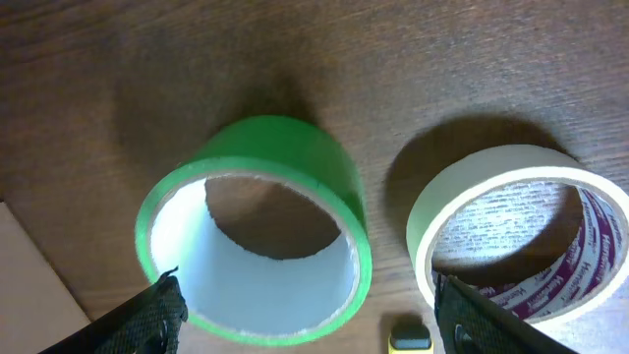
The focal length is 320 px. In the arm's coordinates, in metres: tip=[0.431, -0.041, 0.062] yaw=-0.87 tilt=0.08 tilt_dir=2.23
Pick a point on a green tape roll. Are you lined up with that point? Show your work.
Green tape roll: pixel (265, 301)
Where the gripper would land: (324, 185)
Offset right in the picture ≈ -0.026 m
Offset up in the picture ≈ -0.049 m
Picture right, in the arm's axes = (cos(yaw), sin(yaw)) = (cos(-0.87), sin(-0.87)) = (0.645, -0.764)
Picture up, in the arm's axes = (-sin(yaw), cos(yaw)) = (0.764, 0.645)
Move = offset right · picture right + offset up · picture up = -0.026 · (0.645, -0.764) + (-0.049) · (0.764, 0.645) = (-0.054, -0.012) m
Target = tip + move = (0.431, -0.041) + (-0.054, -0.012) = (0.377, -0.053) m
Length of the move = √((-0.054)² + (-0.012)²) = 0.055 m
Lined up (within 0.02 m)? 0.055 ≥ 0.02, so no
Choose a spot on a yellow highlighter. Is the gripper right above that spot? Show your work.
Yellow highlighter: pixel (409, 337)
Where the gripper would land: (324, 185)
Offset right in the picture ≈ 0.053 m
Offset up in the picture ≈ -0.094 m
Picture right, in the arm's axes = (cos(yaw), sin(yaw)) = (cos(-0.87), sin(-0.87)) = (0.645, -0.764)
Picture up, in the arm's axes = (-sin(yaw), cos(yaw)) = (0.764, 0.645)
Move = offset right · picture right + offset up · picture up = 0.053 · (0.645, -0.764) + (-0.094) · (0.764, 0.645) = (-0.038, -0.101) m
Target = tip + move = (0.431, -0.041) + (-0.038, -0.101) = (0.393, -0.142) m
Length of the move = √((-0.038)² + (-0.101)²) = 0.108 m
Lined up (within 0.02 m)? 0.108 ≥ 0.02, so no
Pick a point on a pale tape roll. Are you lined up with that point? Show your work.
Pale tape roll: pixel (566, 290)
Where the gripper would land: (324, 185)
Offset right in the picture ≈ 0.120 m
Offset up in the picture ≈ -0.042 m
Picture right, in the arm's axes = (cos(yaw), sin(yaw)) = (cos(-0.87), sin(-0.87)) = (0.645, -0.764)
Picture up, in the arm's axes = (-sin(yaw), cos(yaw)) = (0.764, 0.645)
Move = offset right · picture right + offset up · picture up = 0.120 · (0.645, -0.764) + (-0.042) · (0.764, 0.645) = (0.045, -0.119) m
Target = tip + move = (0.431, -0.041) + (0.045, -0.119) = (0.476, -0.160) m
Length of the move = √(0.045² + (-0.119)²) = 0.127 m
Lined up (within 0.02 m)? 0.127 ≥ 0.02, so no
